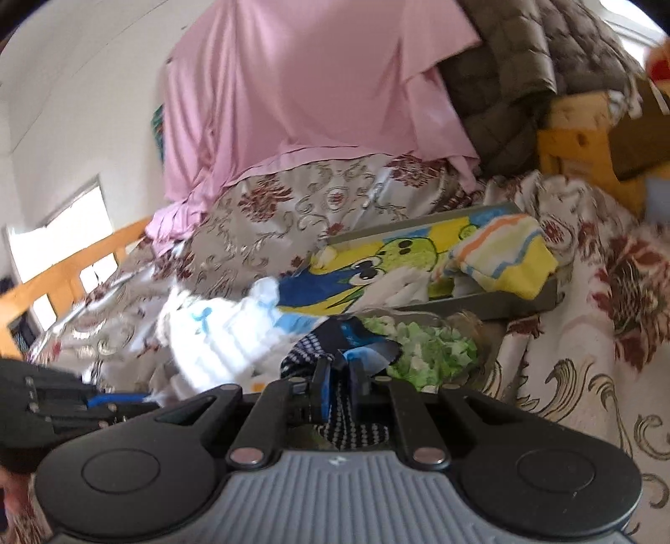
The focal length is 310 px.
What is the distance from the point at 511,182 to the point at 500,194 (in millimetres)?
64

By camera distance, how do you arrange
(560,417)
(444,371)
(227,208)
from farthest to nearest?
(227,208) > (444,371) > (560,417)

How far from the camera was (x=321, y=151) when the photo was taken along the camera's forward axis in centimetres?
79.3

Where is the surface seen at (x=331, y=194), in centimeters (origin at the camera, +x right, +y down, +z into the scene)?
(-1.6, -21.3, 66.8)

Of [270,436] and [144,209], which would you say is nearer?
[270,436]

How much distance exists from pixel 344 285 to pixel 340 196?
26.3 centimetres

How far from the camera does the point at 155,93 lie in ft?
3.365

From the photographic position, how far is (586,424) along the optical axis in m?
0.124

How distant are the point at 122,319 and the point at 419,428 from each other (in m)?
0.542

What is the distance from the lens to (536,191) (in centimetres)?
38.7

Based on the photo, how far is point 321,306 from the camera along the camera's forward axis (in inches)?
17.43

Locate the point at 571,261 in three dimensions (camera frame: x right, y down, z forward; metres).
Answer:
(0.255, -0.032, 0.270)

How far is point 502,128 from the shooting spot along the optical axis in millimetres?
549

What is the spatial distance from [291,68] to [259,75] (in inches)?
4.77

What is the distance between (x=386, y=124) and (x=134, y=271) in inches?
33.95

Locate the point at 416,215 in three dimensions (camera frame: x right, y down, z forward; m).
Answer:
(0.150, -0.148, 0.583)

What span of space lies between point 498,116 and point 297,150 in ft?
1.789

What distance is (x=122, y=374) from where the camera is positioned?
0.330m

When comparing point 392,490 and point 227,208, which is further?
point 227,208

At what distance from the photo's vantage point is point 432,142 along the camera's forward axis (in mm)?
667

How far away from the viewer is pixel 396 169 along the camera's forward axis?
0.647m

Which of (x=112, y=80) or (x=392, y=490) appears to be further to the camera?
(x=112, y=80)

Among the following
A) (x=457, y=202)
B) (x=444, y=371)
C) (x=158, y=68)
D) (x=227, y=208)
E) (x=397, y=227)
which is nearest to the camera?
(x=444, y=371)
